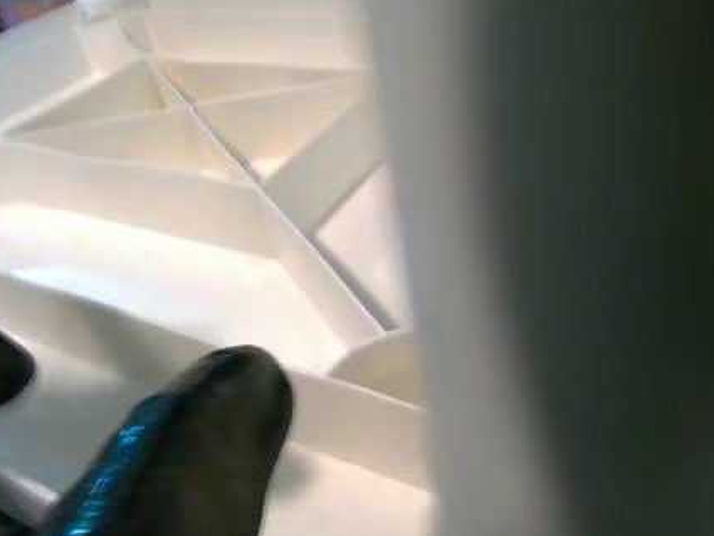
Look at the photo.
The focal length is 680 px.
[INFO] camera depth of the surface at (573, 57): 2.7 in.
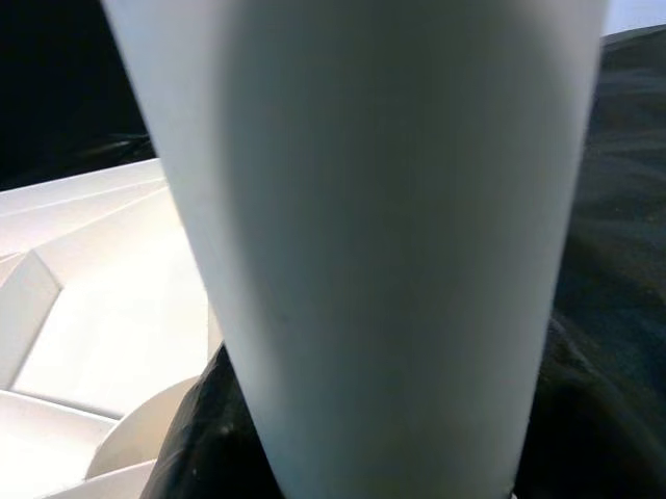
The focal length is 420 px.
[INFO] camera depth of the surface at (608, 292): 9.0 in.
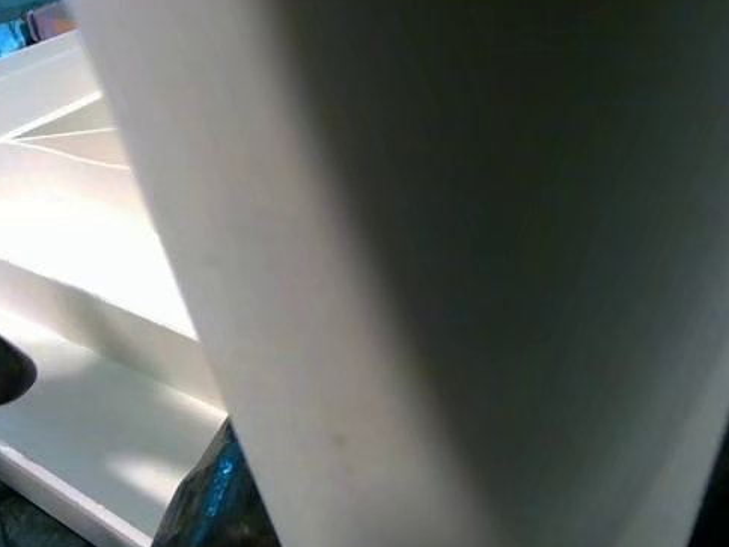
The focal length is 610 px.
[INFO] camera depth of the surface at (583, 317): 2.0 in.
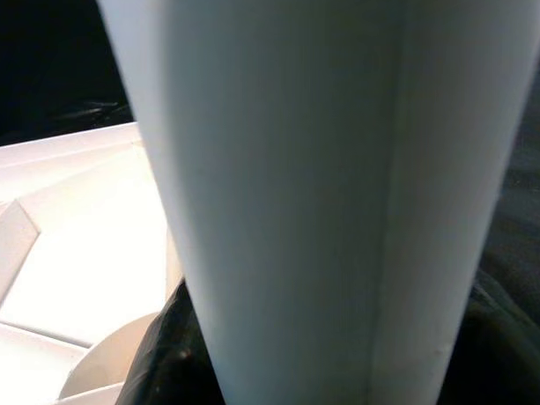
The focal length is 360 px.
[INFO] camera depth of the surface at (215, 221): 2.0 in.
